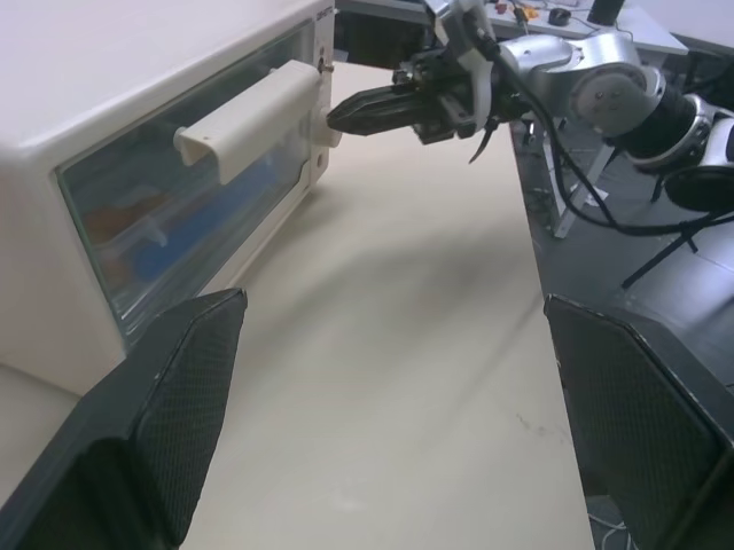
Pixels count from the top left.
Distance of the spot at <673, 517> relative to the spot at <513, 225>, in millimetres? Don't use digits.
three hundred ninety-nine millimetres
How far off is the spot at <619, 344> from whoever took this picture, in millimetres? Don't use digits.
seventy-four millimetres
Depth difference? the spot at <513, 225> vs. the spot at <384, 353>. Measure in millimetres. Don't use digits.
one hundred twenty-three millimetres
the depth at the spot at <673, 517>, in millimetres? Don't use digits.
sixty-four millimetres
